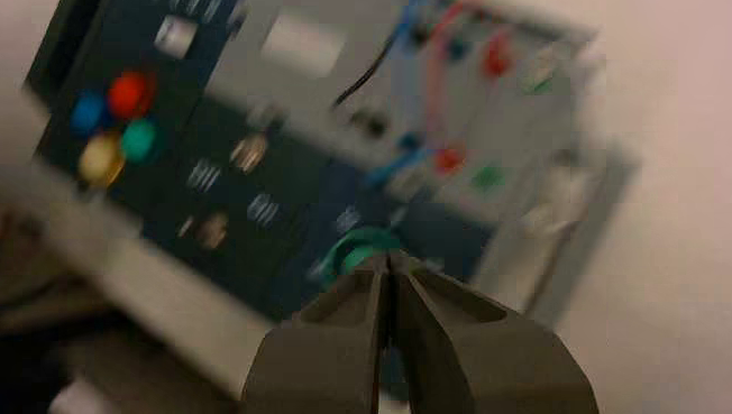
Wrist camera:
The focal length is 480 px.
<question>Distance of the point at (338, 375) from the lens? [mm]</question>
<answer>Roughly 74 millimetres</answer>
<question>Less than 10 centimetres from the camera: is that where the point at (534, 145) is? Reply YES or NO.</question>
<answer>NO</answer>
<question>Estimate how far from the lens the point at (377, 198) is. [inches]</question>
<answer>Roughly 11 inches</answer>
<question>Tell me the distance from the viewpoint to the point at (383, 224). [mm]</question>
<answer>Roughly 290 millimetres</answer>
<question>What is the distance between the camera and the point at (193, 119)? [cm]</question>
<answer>Roughly 33 centimetres</answer>
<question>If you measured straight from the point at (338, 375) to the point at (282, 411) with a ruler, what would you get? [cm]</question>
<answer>Roughly 1 centimetre</answer>
